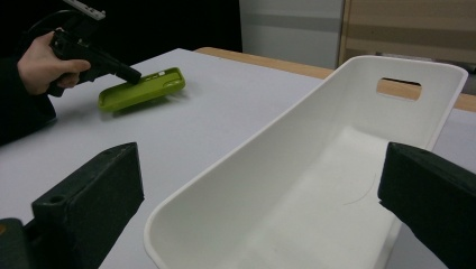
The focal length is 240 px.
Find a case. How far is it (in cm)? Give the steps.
Location: (146, 91)
Edge pixels: (98, 105), (183, 76)
Size in pixels = √((183 - 98)² + (105 - 76)²) = 90 px
Physical size ≈ 15.4 cm
Depth = focal length × physical size / size in pixels = 240 × 15.4 / 90 = 41.1 cm
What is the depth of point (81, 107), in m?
0.47
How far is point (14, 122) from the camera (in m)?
0.38
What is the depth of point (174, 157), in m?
0.31
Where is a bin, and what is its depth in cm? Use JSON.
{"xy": [314, 94], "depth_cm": 21.6}
